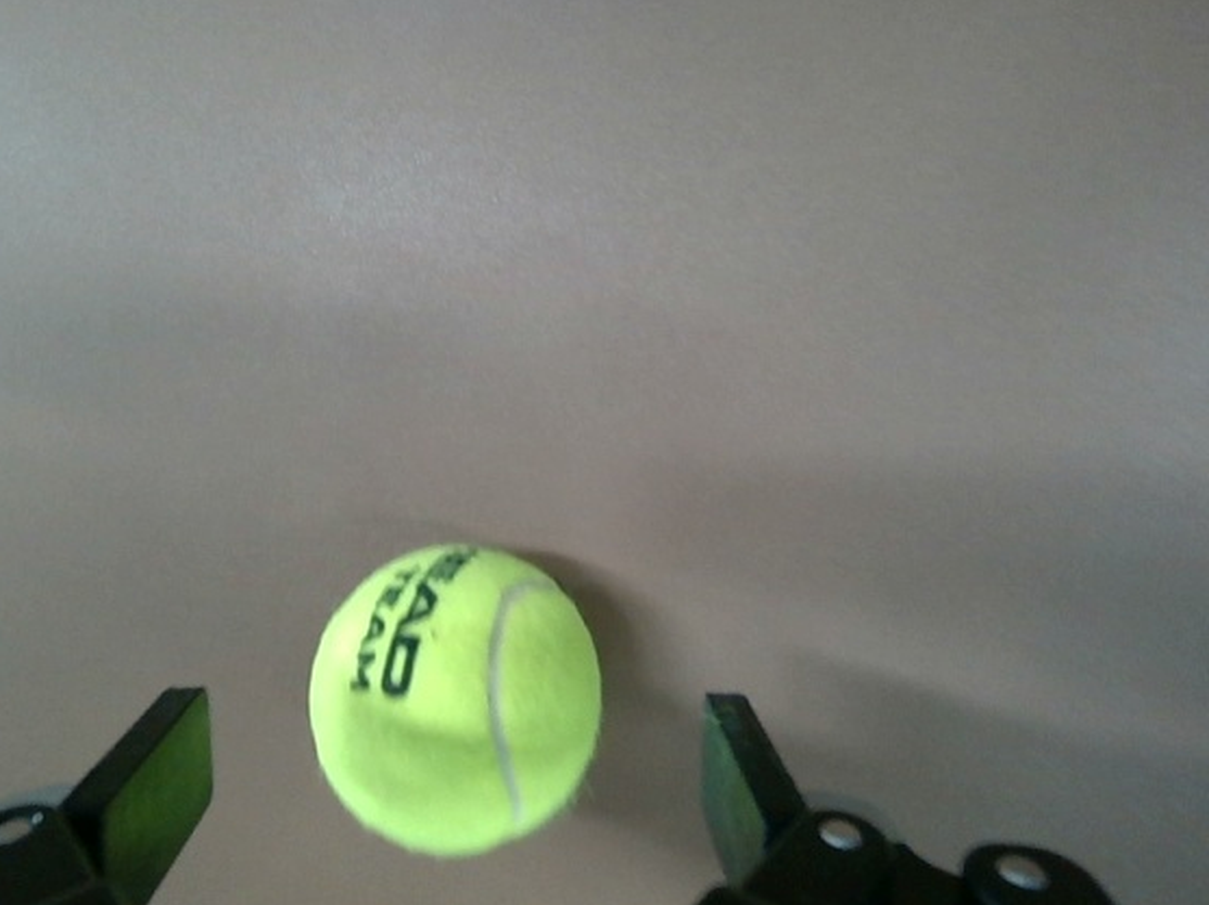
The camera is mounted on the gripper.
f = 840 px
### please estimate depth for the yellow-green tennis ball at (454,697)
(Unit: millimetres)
173 mm

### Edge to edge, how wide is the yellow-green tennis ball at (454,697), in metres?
0.065 m

